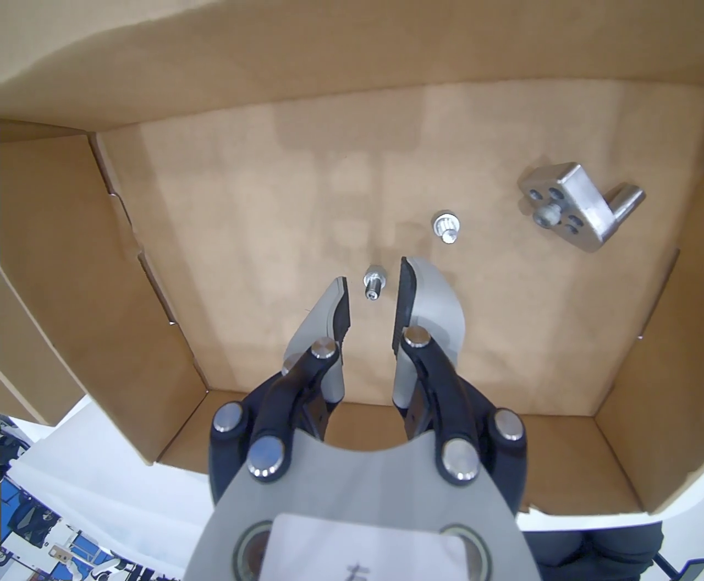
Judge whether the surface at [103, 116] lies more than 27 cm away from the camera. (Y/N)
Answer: N.
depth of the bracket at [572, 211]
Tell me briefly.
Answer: 10.4 cm, roughly.
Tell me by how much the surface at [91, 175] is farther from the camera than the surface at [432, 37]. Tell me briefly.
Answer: Approximately 5.5 cm.
